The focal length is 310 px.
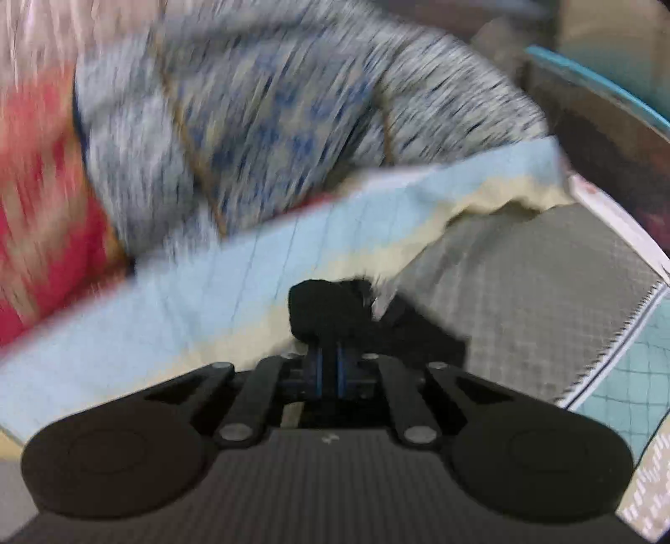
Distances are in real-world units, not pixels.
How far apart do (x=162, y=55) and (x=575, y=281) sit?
1.294 feet

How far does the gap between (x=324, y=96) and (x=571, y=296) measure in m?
0.260

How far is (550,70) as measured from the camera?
0.324 meters

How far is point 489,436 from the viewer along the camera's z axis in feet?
0.165

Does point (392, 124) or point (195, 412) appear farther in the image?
point (392, 124)

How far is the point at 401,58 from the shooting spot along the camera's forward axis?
10.04 inches

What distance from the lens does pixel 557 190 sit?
23.9 cm

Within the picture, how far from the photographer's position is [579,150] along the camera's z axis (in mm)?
330

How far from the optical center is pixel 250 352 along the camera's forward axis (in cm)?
17.2

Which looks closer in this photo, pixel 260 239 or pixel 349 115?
pixel 260 239

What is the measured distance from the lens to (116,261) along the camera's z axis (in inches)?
8.33

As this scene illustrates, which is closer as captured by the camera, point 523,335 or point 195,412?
point 195,412

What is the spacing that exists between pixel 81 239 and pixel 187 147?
116 mm

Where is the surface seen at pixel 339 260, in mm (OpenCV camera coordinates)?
(9, -5, 205)

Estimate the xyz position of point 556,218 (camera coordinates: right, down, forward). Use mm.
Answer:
(209, -45, 226)

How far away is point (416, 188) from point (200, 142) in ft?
0.589

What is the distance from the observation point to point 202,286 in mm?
196
